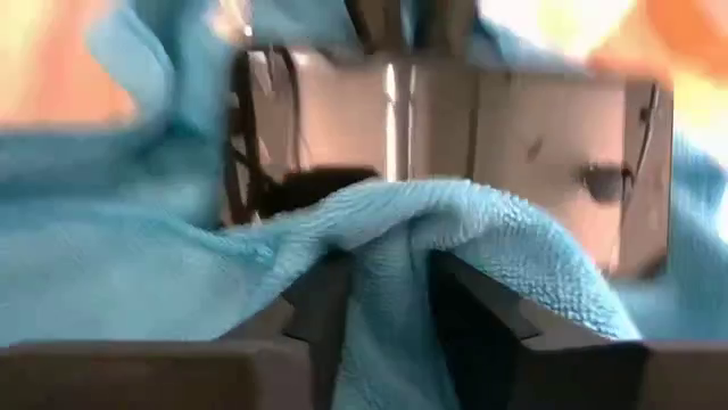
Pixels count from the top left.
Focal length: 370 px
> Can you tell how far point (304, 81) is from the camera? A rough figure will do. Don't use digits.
five inches
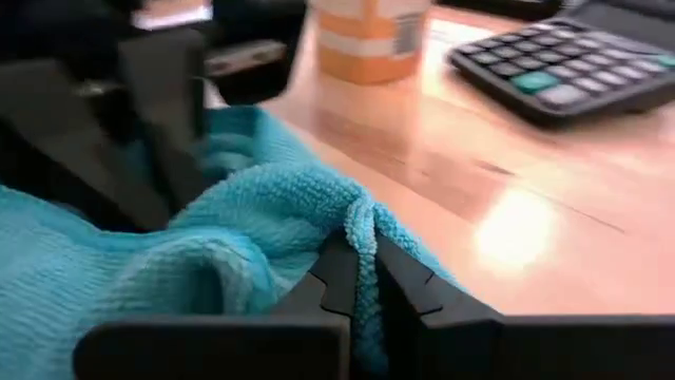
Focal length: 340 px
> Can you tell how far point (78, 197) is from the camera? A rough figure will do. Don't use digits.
four inches
